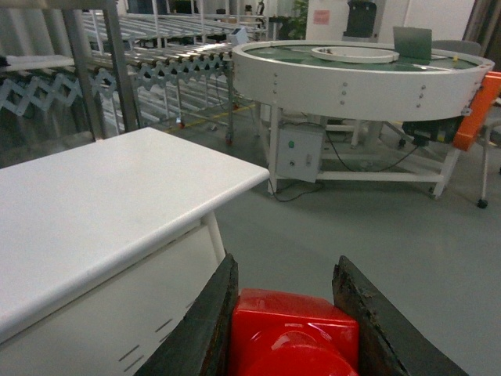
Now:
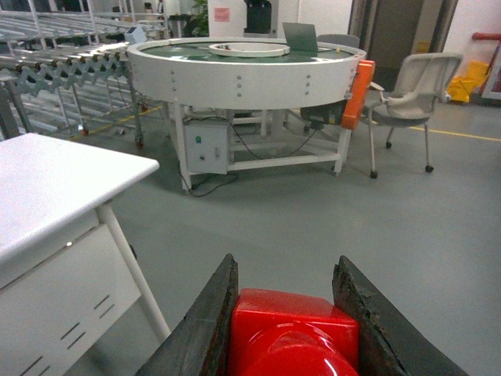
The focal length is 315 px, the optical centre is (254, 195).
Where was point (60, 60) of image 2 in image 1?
[173, 58]
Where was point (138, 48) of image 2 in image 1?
[243, 49]
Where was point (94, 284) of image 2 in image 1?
[189, 283]
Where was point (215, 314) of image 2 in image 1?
on the gripper
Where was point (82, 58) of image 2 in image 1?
[191, 57]
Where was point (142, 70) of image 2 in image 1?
[245, 71]
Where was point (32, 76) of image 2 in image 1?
[148, 72]
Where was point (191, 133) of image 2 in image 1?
[285, 137]
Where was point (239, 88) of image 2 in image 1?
[343, 95]
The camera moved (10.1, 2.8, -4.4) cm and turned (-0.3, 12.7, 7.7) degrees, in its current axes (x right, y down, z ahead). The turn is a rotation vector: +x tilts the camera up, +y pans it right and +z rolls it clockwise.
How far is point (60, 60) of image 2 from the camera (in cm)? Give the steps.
Same point in image 1: (173, 58)
Lens distortion: small
Without the rotation = (173, 58) rotated by (0.3, -12.7, -7.7) degrees = (72, 61)
Shift in x = 72 - 60 = 12 px
Pixels from centre = 72 - 254 = -182 px
Depth = (focal length · move right - pixels from centre · move ahead) / shift = (315 · 10.1 - (-182) · (-4.4)) / 12 = (3181.5 - 800.8) / 12 = 2380.7 / 12 = 198.4 cm
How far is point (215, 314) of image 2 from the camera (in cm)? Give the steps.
Same point in image 1: it moves with the camera, so can't triangulate
Depth by eye ≈ 7.0 cm
